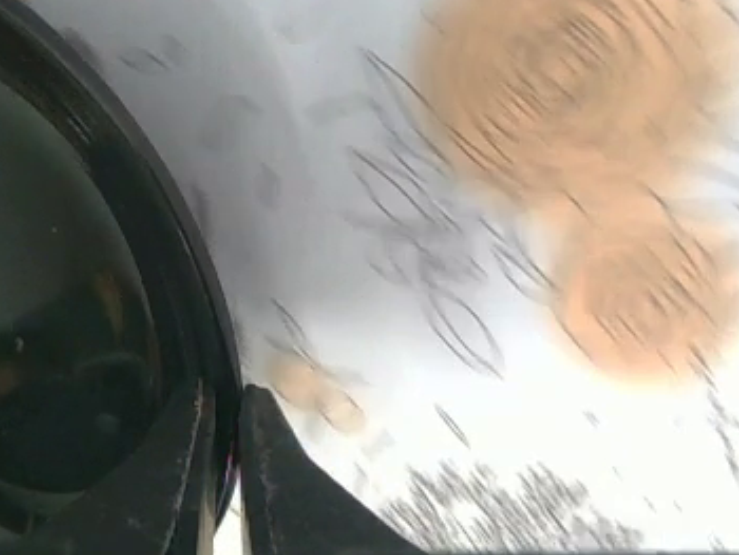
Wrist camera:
[request] What's the distance between the surface at <210, 24> and the surface at <110, 549> (centimetres)? Reply in plain English.
[reply] ~10.0 cm
[request] How distant is the surface at <607, 309> from the surface at <24, 393> (centimetres)? Reply in plain English.
[reply] Just about 12.0 cm.
[request] How far into the scene is the surface at <311, 150>, counting from the camera (centimetres)? Reply in plain English.
[reply] Close to 15.2 cm.
[request] Can you tell how far the surface at <389, 34> is from the camera (centimetres)? Reply in plain English.
[reply] It's 14.0 cm away.
[request] Verify: the surface at <210, 24> has smaller depth from the camera than the surface at <24, 393>. True or false?
[reply] true
[request] Depth to the surface at <607, 309>, please. (in centimetres) Reply in plain English.
[reply] It's about 15.5 cm away.
[request] What depth would a depth sensor at the camera report for the surface at <159, 389> (centimetres)? Reply in plain English.
[reply] Approximately 15.7 cm.
[request] Guess how far the surface at <110, 549> is from the lens. (in centimetres) Reply in plain English.
[reply] Somewhere near 7.4 cm.
